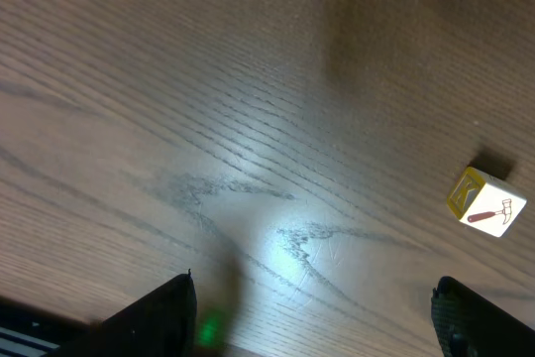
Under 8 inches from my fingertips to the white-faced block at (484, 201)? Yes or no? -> Yes
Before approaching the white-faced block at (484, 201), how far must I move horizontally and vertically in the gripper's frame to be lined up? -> 4.1 inches right, 1.1 inches down
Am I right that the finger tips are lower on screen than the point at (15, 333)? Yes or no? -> No
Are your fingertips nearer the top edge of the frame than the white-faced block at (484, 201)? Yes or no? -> No
